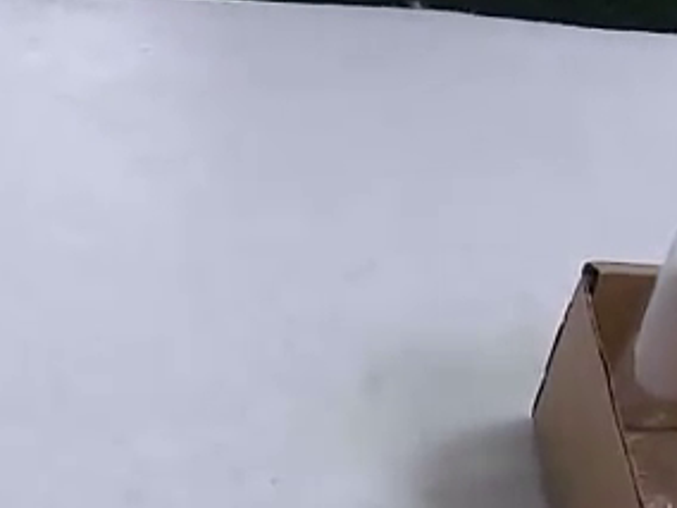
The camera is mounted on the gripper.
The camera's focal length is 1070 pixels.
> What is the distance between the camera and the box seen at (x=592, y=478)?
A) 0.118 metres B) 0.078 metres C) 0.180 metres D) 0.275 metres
D) 0.275 metres
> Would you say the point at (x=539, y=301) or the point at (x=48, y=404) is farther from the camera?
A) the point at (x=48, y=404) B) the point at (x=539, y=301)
B) the point at (x=539, y=301)
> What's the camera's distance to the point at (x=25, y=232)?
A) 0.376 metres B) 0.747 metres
A) 0.376 metres
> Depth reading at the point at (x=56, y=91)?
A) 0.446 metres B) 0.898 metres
A) 0.446 metres
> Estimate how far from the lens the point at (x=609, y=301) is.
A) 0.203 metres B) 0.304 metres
B) 0.304 metres
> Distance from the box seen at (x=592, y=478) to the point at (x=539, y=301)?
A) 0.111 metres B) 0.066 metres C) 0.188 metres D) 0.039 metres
A) 0.111 metres
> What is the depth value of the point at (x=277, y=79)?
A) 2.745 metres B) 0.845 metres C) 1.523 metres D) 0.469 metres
D) 0.469 metres
